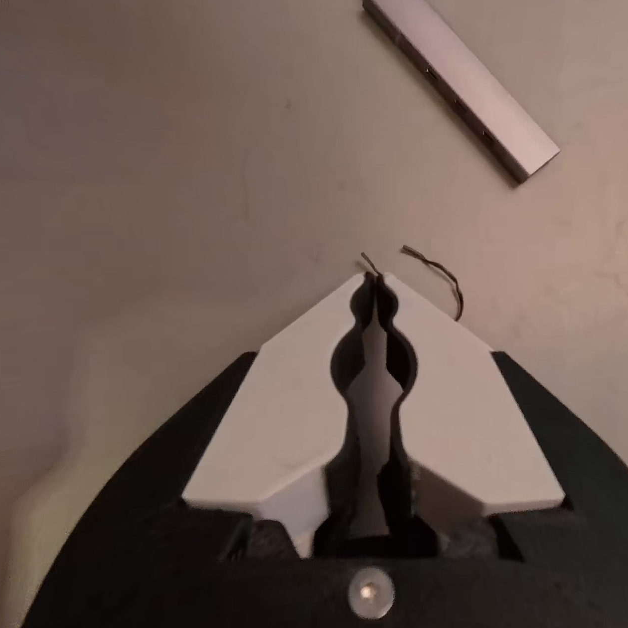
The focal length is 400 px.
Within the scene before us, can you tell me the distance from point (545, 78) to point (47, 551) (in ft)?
0.862

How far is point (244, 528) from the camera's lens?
63 millimetres

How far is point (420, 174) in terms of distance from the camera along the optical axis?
0.531ft

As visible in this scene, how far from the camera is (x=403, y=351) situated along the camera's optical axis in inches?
3.87

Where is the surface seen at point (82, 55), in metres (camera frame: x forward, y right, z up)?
(0.174, -0.087, 0.101)

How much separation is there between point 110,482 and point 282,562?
3.4 centimetres

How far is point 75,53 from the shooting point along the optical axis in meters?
0.174

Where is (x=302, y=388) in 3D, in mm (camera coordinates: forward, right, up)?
(86, -1, -16)

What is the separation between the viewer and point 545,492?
0.196 feet

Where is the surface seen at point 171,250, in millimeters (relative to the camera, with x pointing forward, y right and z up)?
(159, -50, 23)

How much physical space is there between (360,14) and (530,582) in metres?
0.210

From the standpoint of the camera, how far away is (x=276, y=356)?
95mm

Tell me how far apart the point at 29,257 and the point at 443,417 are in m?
0.154

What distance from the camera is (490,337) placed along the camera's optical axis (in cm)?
14.8

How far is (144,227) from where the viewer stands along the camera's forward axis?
16.1 centimetres

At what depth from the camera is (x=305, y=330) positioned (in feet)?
0.338
